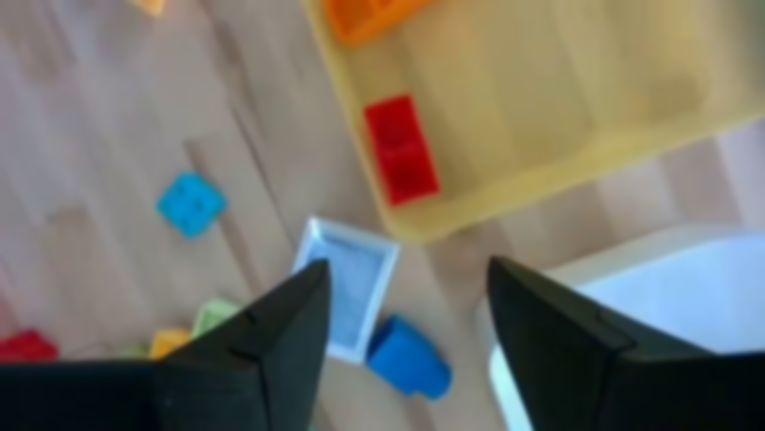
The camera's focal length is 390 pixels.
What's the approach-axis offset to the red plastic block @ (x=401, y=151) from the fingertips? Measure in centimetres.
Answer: Looks like 14.2 cm.
